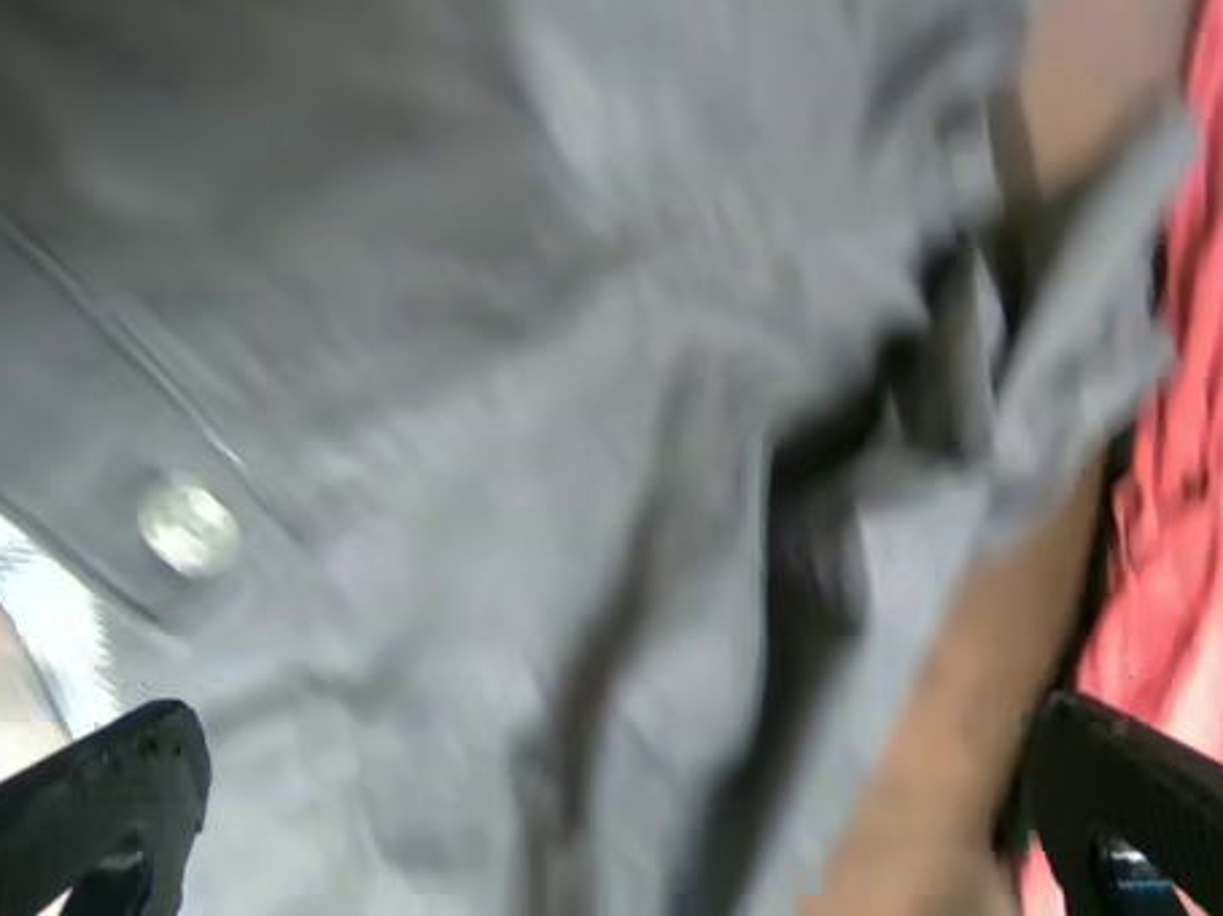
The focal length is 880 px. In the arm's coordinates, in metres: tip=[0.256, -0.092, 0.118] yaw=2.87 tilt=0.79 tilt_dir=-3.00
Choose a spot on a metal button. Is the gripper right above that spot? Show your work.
Metal button: pixel (187, 524)
Spot straight below the gripper: (207, 508)
Offset right in the picture ≈ -0.004 m
Offset up in the picture ≈ -0.003 m
Picture right, in the arm's axes = (cos(yaw), sin(yaw)) = (cos(2.87), sin(2.87)) = (-0.963, 0.268)
Picture up, in the arm's axes = (-sin(yaw), cos(yaw)) = (-0.268, -0.963)
Move = offset right × picture right + offset up × picture up = -0.004 × (-0.963, 0.268) + (-0.003) × (-0.268, -0.963) = (0.005, 0.002) m
New position = tip + move = (0.256, -0.092) + (0.005, 0.002) = (0.261, -0.090) m
Distance to move = √(0.005² + 0.002²) = 0.005 m
Lined up (within 0.02 m)? 0.005 < 0.02, so yes
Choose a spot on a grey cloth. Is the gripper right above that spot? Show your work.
Grey cloth: pixel (561, 351)
Spot straight below the gripper: (207, 508)
Offset right in the picture ≈ 0.098 m
Offset up in the picture ≈ 0.029 m
Picture right, in the arm's axes = (cos(yaw), sin(yaw)) = (cos(2.87), sin(2.87)) = (-0.963, 0.268)
Picture up, in the arm's axes = (-sin(yaw), cos(yaw)) = (-0.268, -0.963)
Move = offset right × picture right + offset up × picture up = 0.098 × (-0.963, 0.268) + 0.029 × (-0.268, -0.963) = (-0.102, -0.002) m
New position = tip + move = (0.256, -0.092) + (-0.102, -0.002) = (0.154, -0.094) m
Distance to move = √((-0.102)² + (-0.002)²) = 0.102 m
Lined up (within 0.02 m)? 0.102 ≥ 0.02, so no
